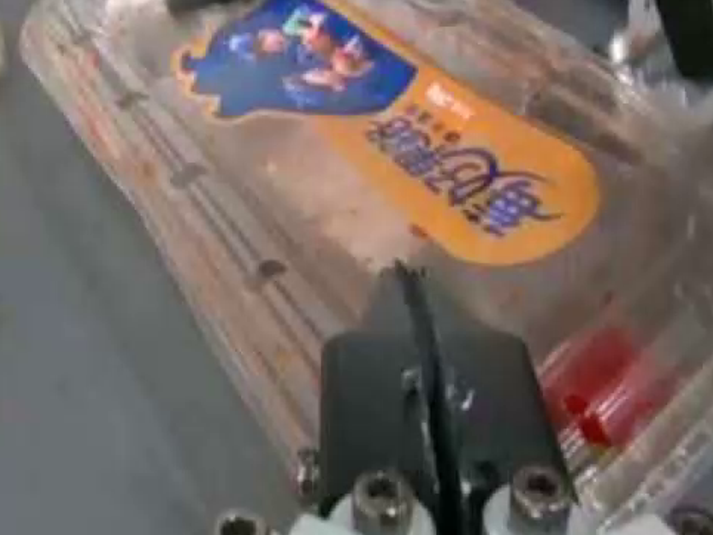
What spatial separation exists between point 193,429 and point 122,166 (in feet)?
0.313

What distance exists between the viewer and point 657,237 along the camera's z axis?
217mm

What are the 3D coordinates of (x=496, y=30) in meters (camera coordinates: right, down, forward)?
(0.059, -0.075, 0.306)

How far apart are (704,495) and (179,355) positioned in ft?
0.408

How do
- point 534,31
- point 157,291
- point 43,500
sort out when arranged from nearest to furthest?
point 43,500 < point 157,291 < point 534,31

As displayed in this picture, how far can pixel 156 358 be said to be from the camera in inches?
6.97

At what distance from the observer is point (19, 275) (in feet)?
0.643

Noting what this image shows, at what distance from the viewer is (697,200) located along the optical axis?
22.8 centimetres

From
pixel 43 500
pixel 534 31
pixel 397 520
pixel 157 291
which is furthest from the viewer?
pixel 534 31

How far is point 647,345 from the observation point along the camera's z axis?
18.9 centimetres

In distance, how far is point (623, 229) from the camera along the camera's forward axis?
0.704 ft

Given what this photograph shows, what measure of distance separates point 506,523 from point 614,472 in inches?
3.09

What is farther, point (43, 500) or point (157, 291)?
point (157, 291)

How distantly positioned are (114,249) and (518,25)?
19.3 centimetres

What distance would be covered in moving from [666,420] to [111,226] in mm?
157

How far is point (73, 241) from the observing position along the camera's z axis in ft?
0.680

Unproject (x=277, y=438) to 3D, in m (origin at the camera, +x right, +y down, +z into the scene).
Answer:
(-0.018, 0.029, 0.164)

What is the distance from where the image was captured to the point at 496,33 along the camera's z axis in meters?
0.306

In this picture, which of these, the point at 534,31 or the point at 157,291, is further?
the point at 534,31

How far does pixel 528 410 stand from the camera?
113mm

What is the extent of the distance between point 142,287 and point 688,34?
0.141 metres

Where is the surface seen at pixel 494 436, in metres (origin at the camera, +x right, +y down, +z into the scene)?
(0.021, 0.019, 0.108)
